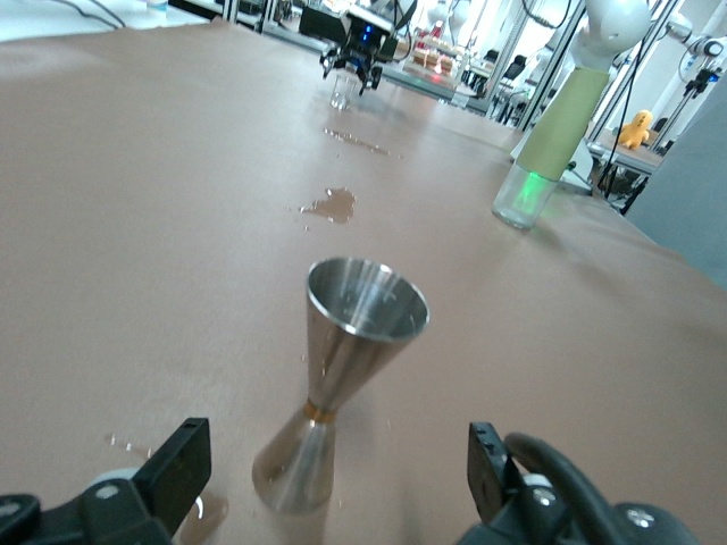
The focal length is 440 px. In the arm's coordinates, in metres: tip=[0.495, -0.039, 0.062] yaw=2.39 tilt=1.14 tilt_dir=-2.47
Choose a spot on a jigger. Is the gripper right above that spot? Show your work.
Jigger: pixel (339, 383)
Spot straight below the gripper: (298, 540)
Error right in the image ≈ -0.004 m
Error up in the image ≈ 0.016 m
Image right, in the arm's axes = (cos(yaw), sin(yaw)) = (cos(2.39), sin(2.39)) = (-0.731, 0.683)
Image up, in the arm's axes = (-sin(yaw), cos(yaw)) = (-0.683, -0.731)
Move = error right × image right + error up × image up = -0.004 × (-0.731, 0.683) + 0.016 × (-0.683, -0.731) = (-0.008, -0.014) m
Target = tip + move = (0.495, -0.039) + (-0.008, -0.014) = (0.487, -0.053) m
Length of the move = √((-0.008)² + (-0.014)²) = 0.016 m
Lined up (within 0.02 m)? 0.016 < 0.02, so yes
